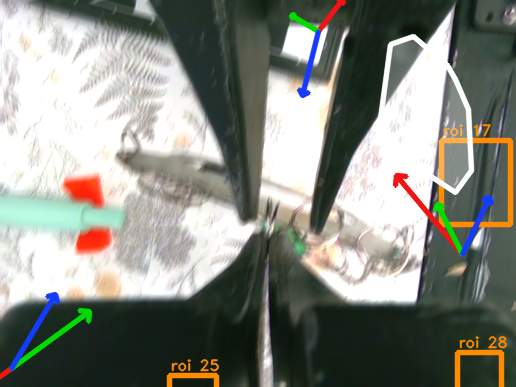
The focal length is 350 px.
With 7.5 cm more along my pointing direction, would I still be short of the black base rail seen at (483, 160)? yes
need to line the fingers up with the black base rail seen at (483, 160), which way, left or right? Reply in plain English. The answer is right.
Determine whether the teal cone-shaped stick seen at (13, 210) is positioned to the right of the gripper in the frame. no
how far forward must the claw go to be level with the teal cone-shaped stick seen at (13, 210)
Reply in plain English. 12.3 cm ahead.
